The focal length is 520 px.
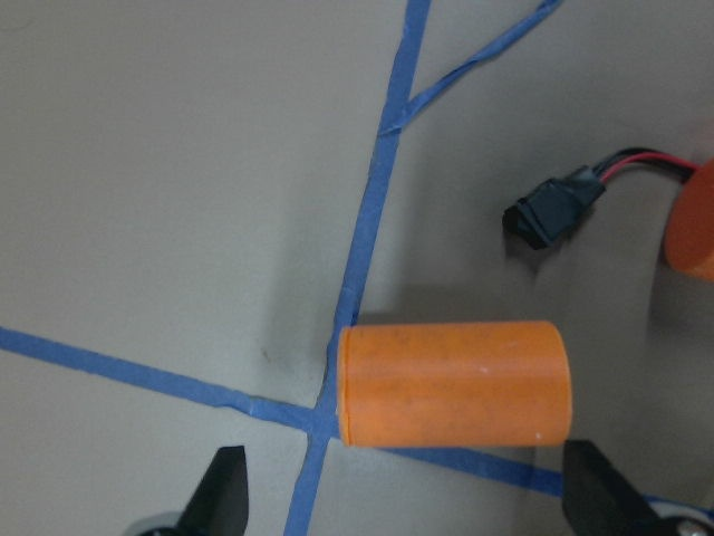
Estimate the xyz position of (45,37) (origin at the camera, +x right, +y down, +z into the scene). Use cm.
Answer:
(-14.2, -10.5, 23.3)

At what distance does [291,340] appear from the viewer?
22.6 centimetres

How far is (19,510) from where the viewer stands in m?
0.235

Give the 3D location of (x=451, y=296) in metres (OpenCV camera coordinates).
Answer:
(0.039, 0.011, 0.222)

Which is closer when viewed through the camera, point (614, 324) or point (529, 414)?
point (529, 414)

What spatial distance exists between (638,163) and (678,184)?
0.062 ft

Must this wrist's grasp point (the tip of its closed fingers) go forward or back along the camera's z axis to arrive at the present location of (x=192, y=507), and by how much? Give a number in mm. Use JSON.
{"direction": "back", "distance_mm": 46}

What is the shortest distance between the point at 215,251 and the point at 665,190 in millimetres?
193

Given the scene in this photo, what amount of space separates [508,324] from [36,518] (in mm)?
227

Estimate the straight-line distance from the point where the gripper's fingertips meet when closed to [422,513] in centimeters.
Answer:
7.9

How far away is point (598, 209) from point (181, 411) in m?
0.200

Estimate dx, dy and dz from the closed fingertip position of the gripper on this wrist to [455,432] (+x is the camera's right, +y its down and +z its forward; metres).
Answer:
(0.021, 0.000, 0.022)

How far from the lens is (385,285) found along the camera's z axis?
0.223 metres

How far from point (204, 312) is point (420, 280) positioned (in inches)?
3.77

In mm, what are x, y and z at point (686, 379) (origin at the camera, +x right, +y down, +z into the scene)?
(136, 46, 215)

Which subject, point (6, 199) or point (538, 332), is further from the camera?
point (6, 199)

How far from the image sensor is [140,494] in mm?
231

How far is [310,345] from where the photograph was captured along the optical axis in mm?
226

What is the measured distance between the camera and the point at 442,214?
0.222 m

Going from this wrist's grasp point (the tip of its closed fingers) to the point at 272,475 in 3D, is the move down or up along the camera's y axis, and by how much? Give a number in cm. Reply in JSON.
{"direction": "down", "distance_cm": 3.2}

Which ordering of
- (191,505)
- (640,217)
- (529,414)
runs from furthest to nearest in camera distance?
(640,217), (529,414), (191,505)

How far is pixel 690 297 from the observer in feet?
0.707

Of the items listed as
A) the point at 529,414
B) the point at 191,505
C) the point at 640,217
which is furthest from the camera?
the point at 640,217

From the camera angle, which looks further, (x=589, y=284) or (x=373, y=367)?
(x=589, y=284)

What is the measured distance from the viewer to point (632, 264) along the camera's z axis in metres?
0.217

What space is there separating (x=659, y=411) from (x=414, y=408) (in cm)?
11.3

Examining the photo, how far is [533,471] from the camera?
22.0cm
